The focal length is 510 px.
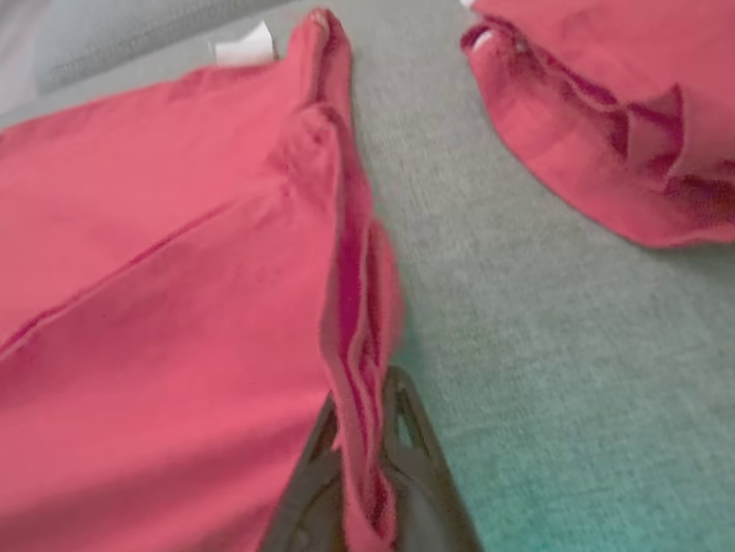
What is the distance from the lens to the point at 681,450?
105mm

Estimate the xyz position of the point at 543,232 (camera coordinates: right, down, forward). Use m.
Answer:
(0.050, -0.012, 0.147)

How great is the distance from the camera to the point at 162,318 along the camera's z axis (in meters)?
0.138

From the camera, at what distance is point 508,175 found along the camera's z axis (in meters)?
0.164

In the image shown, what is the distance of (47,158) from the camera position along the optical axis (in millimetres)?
232

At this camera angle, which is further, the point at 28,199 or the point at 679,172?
the point at 28,199

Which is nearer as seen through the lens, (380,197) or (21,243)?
(380,197)

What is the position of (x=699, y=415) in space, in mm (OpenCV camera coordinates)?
(74, 31, 109)

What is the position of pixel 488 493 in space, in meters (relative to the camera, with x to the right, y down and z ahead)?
(0.027, 0.048, 0.107)

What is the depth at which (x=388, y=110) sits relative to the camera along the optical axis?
0.200m

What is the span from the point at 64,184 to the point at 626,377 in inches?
8.57

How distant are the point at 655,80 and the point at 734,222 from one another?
3.9cm

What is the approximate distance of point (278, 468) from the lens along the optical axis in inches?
4.27

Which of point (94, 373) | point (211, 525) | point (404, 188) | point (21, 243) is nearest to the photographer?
point (211, 525)

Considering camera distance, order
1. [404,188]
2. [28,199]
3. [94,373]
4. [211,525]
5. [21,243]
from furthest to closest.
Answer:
[28,199], [21,243], [404,188], [94,373], [211,525]

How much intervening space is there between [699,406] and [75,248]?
0.194 meters

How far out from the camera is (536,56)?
0.163 metres

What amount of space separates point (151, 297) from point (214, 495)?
58 mm

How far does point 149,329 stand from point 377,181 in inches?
3.40

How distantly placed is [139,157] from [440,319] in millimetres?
148

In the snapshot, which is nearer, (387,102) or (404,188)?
(404,188)

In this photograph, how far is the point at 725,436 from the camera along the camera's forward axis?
0.105m

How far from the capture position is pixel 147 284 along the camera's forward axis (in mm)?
139
